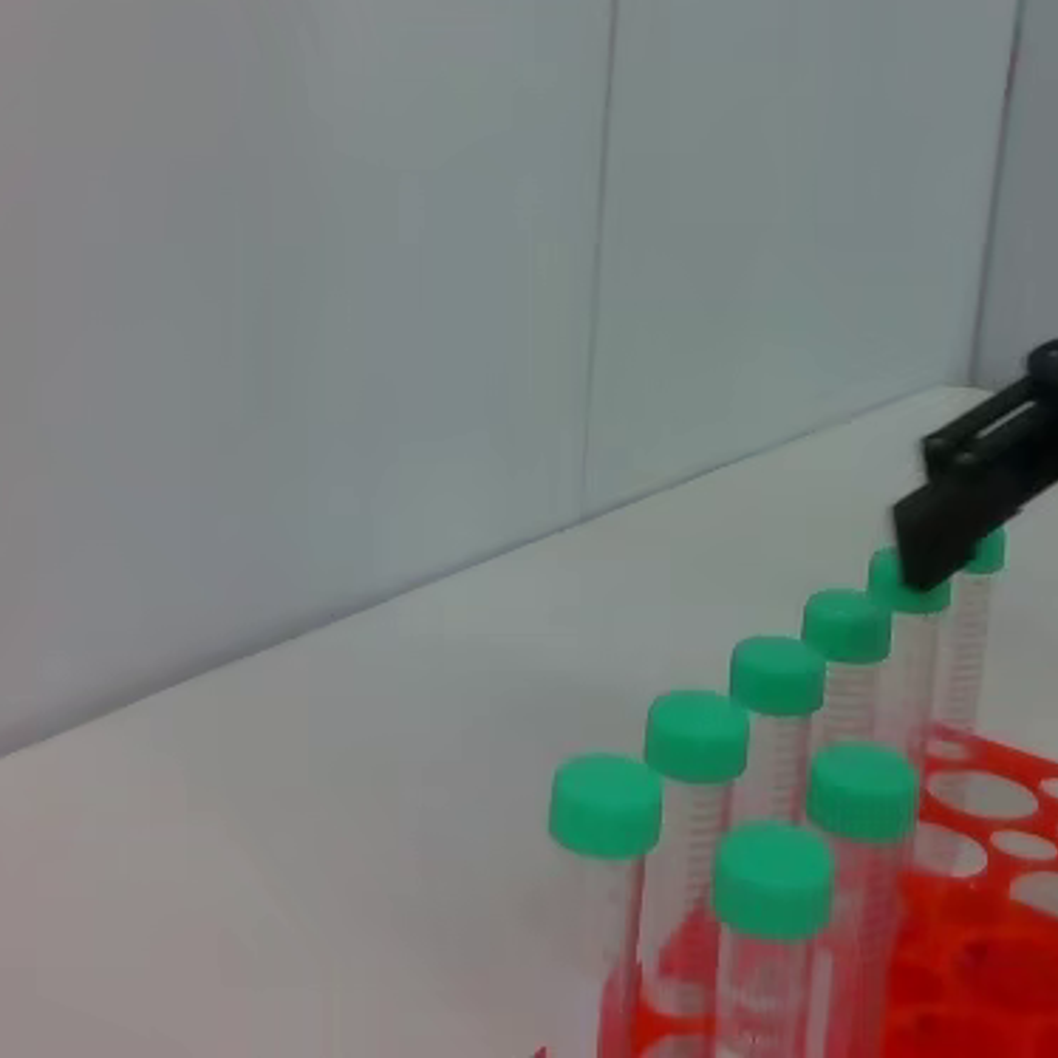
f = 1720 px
Q1. Would the robot find the green screw cap seen at (x=770, y=881) too wide for its fingers, which open to 4 centimetres?
A1. Nope

Q2. camera frame: the location of the test tube seen at (x=609, y=796) relative to the green screw cap seen at (x=770, y=881), as left/right, up/down, forward/back distances? In cm, please. A rough figure will do.
A2. 3 left, 1 up, 2 forward

